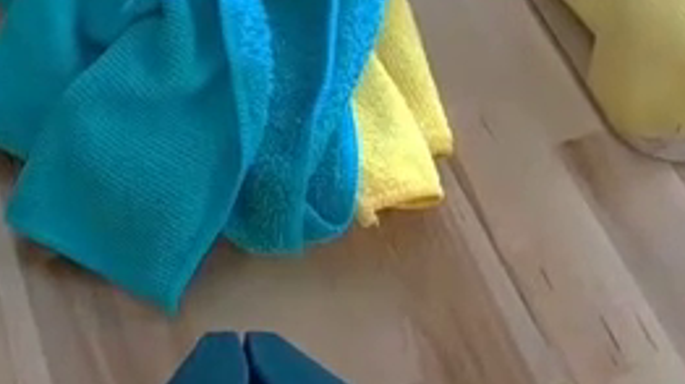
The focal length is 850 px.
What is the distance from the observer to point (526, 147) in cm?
37.3

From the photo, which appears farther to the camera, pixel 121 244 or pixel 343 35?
pixel 343 35

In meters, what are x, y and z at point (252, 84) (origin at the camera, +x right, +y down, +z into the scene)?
(-0.031, -0.036, 0.290)

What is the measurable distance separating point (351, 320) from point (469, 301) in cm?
4.6

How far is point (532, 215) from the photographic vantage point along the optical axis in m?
0.358

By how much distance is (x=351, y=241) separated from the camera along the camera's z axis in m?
0.335

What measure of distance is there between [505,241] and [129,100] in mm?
158

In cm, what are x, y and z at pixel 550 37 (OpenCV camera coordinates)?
(8.9, -6.8, 40.5)

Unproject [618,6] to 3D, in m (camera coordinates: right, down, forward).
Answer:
(0.106, -0.073, 0.368)

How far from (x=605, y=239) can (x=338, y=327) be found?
11.6 centimetres

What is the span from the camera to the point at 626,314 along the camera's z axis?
345 millimetres

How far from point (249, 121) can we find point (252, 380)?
20.4 centimetres

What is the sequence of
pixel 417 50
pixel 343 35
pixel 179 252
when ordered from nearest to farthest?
pixel 179 252, pixel 343 35, pixel 417 50

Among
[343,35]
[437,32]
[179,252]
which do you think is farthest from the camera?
[437,32]

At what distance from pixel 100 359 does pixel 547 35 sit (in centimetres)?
24.5

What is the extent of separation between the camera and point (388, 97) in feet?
1.083

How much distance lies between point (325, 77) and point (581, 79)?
0.145 metres

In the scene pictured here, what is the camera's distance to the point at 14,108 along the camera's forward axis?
0.299 m

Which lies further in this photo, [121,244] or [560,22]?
[560,22]

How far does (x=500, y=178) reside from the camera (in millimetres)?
363

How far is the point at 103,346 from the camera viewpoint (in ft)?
0.961

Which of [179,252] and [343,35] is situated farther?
[343,35]

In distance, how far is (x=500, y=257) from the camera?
1.133 ft
